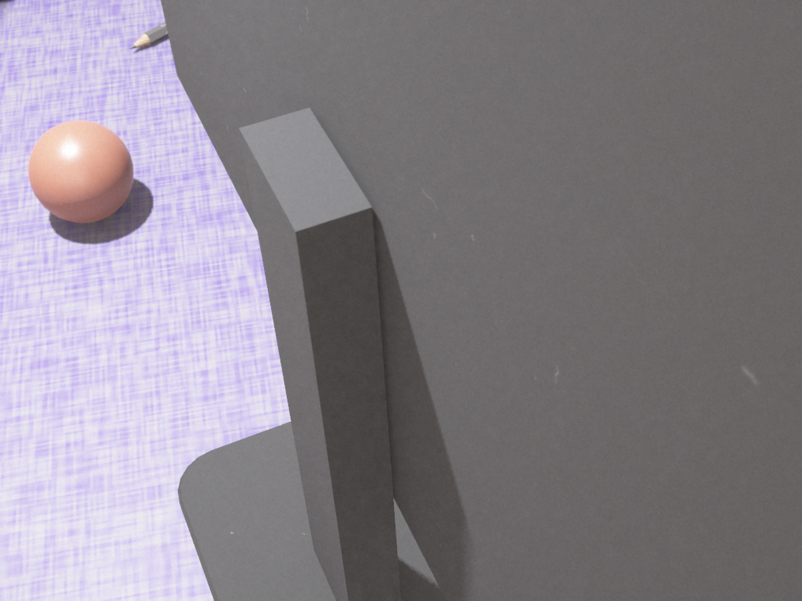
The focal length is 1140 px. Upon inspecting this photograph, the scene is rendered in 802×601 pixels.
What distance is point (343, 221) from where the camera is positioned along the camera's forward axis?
347 millimetres

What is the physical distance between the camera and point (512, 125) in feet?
0.753

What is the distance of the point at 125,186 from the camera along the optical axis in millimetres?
738

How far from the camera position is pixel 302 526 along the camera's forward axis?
58.4 cm

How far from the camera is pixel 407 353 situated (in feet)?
1.220

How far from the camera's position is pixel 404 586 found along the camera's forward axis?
559 mm

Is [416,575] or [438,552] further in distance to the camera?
[416,575]

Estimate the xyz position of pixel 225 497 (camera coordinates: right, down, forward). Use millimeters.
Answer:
(-92, 104, 598)

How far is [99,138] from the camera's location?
724 millimetres

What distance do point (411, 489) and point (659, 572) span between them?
0.208 metres

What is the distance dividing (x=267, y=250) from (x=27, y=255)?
391 millimetres

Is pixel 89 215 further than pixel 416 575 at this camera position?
Yes

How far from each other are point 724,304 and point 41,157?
61.7 cm

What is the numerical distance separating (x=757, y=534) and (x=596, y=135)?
0.072 m

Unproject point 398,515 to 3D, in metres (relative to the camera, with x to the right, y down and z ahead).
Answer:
(-0.001, 0.111, 0.587)

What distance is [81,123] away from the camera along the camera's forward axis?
731 millimetres

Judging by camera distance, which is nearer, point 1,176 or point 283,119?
point 283,119

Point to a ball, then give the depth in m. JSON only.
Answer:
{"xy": [81, 171], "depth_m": 0.714}
